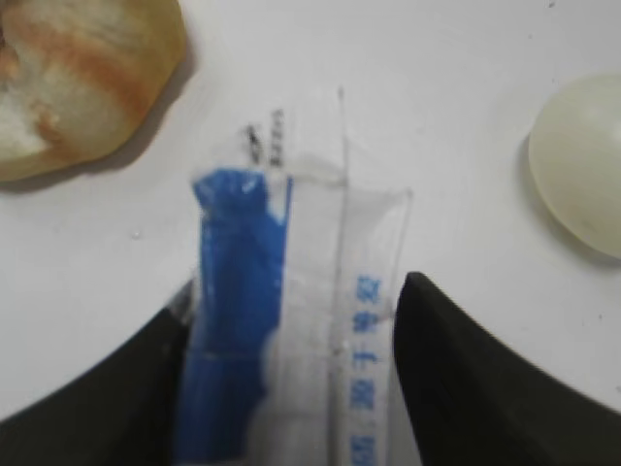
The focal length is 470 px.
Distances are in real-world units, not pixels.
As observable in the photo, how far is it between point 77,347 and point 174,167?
7.2 cm

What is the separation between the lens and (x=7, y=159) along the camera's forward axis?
0.169 meters

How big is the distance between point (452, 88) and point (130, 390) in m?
0.155

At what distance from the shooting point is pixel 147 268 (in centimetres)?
17.1

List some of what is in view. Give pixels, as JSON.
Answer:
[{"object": "milk", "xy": [244, 223]}]

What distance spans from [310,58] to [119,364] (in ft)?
0.471

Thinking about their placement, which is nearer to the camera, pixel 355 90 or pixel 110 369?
pixel 110 369

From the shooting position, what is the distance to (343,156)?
0.177m

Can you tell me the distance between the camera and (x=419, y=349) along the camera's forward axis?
0.101 meters

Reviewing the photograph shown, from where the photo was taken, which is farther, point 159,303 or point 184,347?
point 159,303

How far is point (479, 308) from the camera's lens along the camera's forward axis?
0.521 feet

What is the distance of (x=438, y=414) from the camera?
91 mm

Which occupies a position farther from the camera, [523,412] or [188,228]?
[188,228]

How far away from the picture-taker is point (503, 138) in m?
0.175

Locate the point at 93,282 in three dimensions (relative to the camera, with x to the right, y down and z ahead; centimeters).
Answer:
(-7.8, 2.4, 17.2)

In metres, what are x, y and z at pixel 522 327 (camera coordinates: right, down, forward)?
(0.068, 0.037, 0.156)

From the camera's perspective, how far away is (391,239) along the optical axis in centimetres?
16.8

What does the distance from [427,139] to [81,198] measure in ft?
0.431
